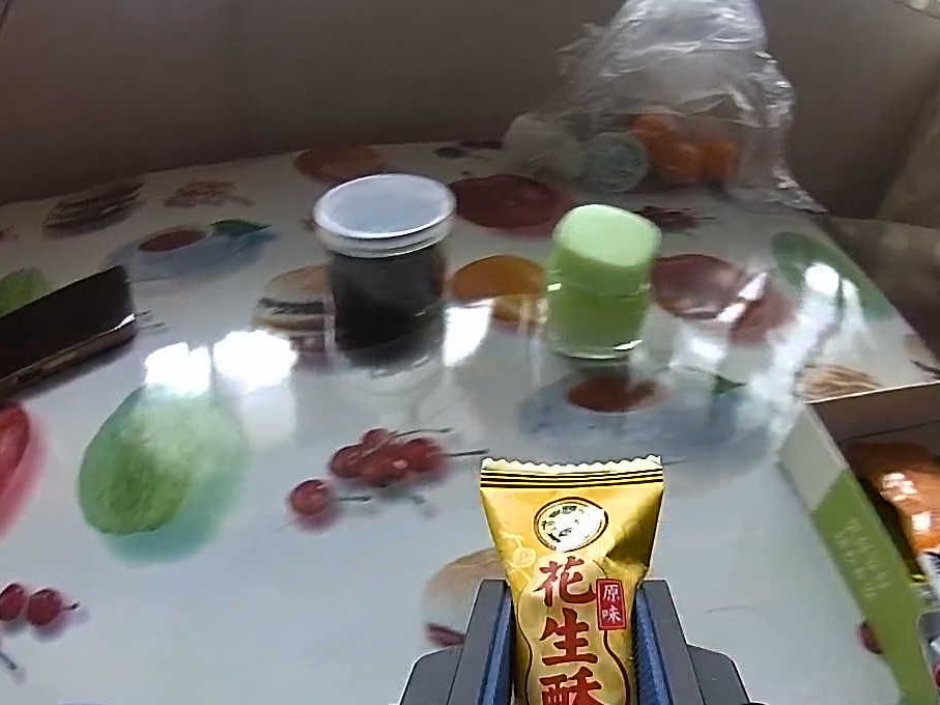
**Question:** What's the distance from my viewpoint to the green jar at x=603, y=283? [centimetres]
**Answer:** Depth: 29.4 cm.

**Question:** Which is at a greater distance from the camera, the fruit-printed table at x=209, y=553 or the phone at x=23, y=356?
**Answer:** The phone.

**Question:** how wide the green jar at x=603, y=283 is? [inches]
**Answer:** Somewhere near 2.0 in.

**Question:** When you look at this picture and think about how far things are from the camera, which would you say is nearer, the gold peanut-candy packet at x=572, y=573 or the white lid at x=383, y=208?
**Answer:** The gold peanut-candy packet is nearer the lens.

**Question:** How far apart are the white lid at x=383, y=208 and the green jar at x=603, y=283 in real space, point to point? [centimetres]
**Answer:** That's roughly 11.6 cm.

